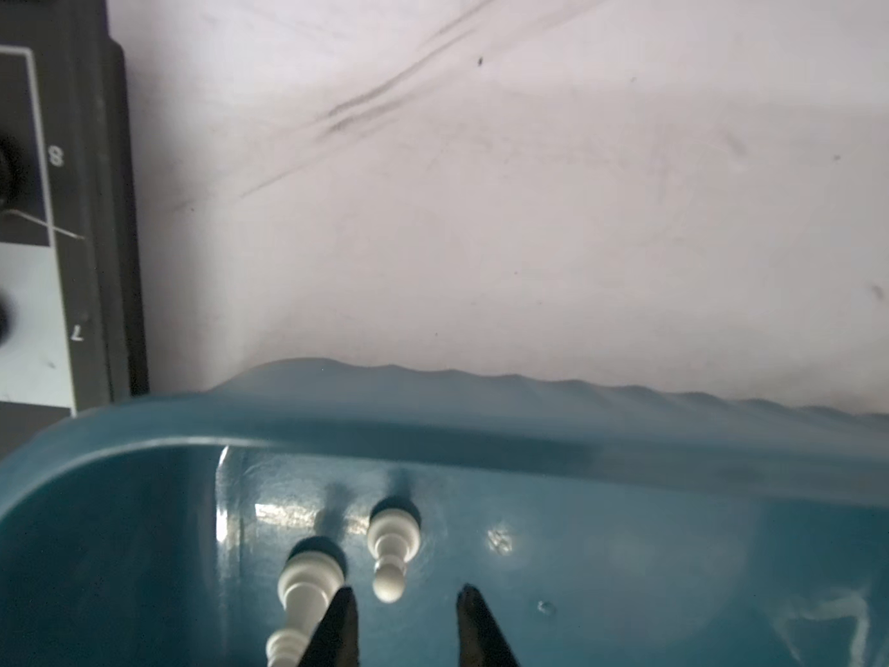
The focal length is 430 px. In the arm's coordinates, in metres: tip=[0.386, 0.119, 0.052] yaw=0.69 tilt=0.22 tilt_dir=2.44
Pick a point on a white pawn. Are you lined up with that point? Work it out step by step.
White pawn: pixel (390, 543)
Where the gripper would land: (400, 543)
Gap right in the picture ≈ -0.003 m
Gap up in the picture ≈ -0.004 m
Picture right, in the arm's axes = (cos(yaw), sin(yaw)) = (cos(0.69), sin(0.69)) = (0.771, 0.637)
Picture up, in the arm's axes = (-sin(yaw), cos(yaw)) = (-0.637, 0.771)
Move = gap right · picture right + gap up · picture up = -0.003 · (0.771, 0.637) + (-0.004) · (-0.637, 0.771) = (0.000, -0.005) m
New position = tip + move = (0.386, 0.119) + (0.000, -0.005) = (0.386, 0.114) m
Length of the move = √(0.000² + (-0.005)²) = 0.005 m
Lined up (within 0.02 m)? 0.005 < 0.02, so yes
